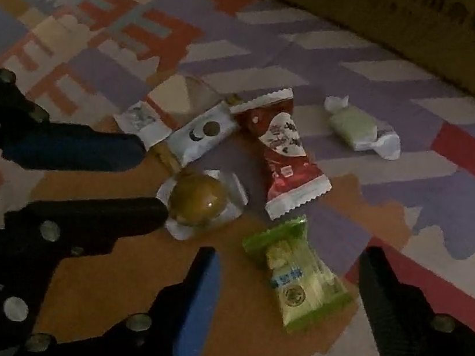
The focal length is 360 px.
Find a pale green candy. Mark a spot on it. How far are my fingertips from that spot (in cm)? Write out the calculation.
Where the fingertips would meet: pixel (293, 257), depth ~ 12.9 cm
Pale green candy: pixel (357, 129), depth ~ 18.6 cm
Forward = object depth - fingertip depth = 18.6 - 12.9 = 5.7 cm
Right of the fingertips ~ 3.5 cm
Down from the fingertips ~ -5.3 cm
Straight-line distance = sqrt(forward**2 + right**2 + down**2) = sqrt(5.7**2 + 3.5**2 + (-5.3)**2) = 8.5 cm
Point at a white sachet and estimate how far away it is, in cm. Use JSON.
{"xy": [201, 134], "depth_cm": 18.7}
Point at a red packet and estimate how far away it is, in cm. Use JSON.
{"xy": [285, 149], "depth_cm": 16.9}
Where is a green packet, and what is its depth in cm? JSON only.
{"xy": [299, 279], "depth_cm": 14.4}
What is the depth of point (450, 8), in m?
0.173
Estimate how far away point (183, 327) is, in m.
0.077
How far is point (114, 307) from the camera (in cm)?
14.6
